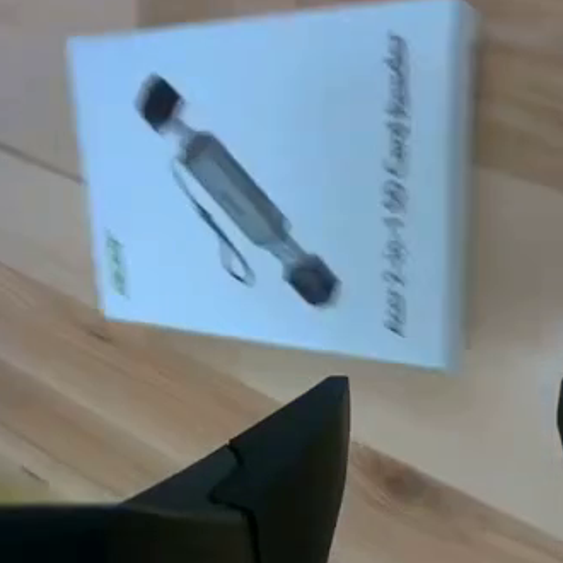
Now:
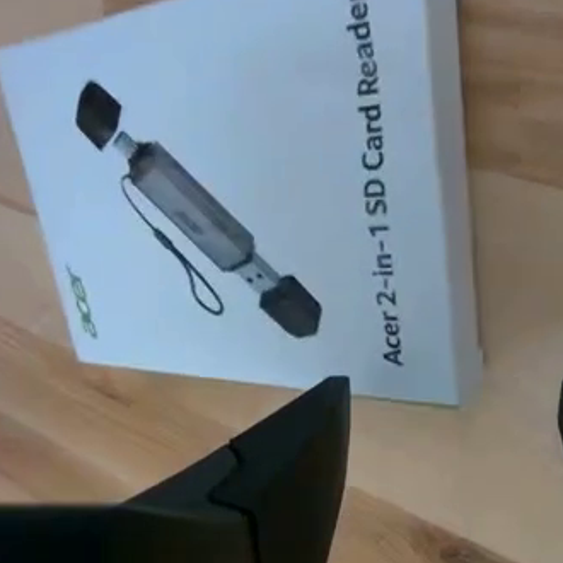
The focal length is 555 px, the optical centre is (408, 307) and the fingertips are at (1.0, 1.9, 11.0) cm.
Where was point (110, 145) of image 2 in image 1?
[167, 131]
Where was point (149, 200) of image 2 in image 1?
[196, 181]
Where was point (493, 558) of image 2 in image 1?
[434, 485]
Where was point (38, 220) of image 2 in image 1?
[86, 189]
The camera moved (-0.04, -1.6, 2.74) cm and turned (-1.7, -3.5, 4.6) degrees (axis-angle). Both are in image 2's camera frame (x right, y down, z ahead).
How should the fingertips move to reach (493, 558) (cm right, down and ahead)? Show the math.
In image 1: (434, 485)
Lens distortion: small
With the camera's turn undone = (434, 485) rotated by (1.7, 3.5, -4.6) degrees = (481, 464)
Shift in y = 464 - 558 = -94 px
Pixels from centre = 464 - 307 = 157 px
Depth = (focal length * move down - pixels from centre * move ahead) / shift = (555 * (-1.6) - 157 * 2.74) / (-94) = (-888 - 430.18) / (-94) = -1318.18 / (-94) = 14.0 cm
Right of the camera = (x - centre x) * depth / focal length = (493 - 408) * 14.0 / 555 = 2.1 cm
Down from the camera = (y - centre y) * depth / focal length = (558 - 307) * 14.0 / 555 = 6.3 cm
From the fingertips = (right, down, depth) - fingertips = (2.1, 6.3, 14.0) - (1.0, 1.9, 11.0) = (1.1, 4.4, 3.0) cm
If I closed now, would that point be between the fingertips? no
